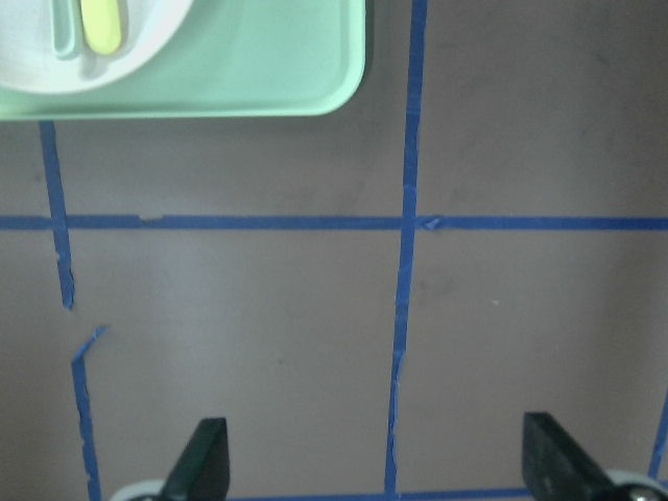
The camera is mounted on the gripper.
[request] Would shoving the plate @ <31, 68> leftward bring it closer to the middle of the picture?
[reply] no
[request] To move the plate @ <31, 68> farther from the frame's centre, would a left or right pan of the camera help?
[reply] right
